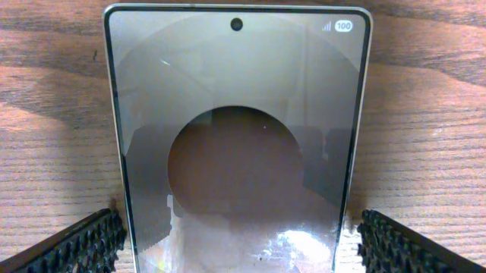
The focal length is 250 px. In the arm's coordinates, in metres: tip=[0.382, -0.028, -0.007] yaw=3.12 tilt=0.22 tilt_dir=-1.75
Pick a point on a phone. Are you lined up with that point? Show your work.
Phone: at (237, 76)
Going straight down, the gripper lands at: (242, 224)
Offset right in the picture ≈ -0.002 m
Offset up in the picture ≈ 0.056 m
Picture right, in the arm's axes = (cos(yaw), sin(yaw)) = (cos(3.12), sin(3.12)) = (-1.000, 0.022)
Picture up, in the arm's axes = (-sin(yaw), cos(yaw)) = (-0.022, -1.000)
Move = offset right × picture right + offset up × picture up = -0.002 × (-1.000, 0.022) + 0.056 × (-0.022, -1.000) = (0.001, -0.056) m
Goal = tip + move = (0.382, -0.028) + (0.001, -0.056) = (0.383, -0.084) m
Length of the move = √(0.001² + (-0.056)²) = 0.056 m
Lined up (within 0.02 m)? 0.056 ≥ 0.02, so no
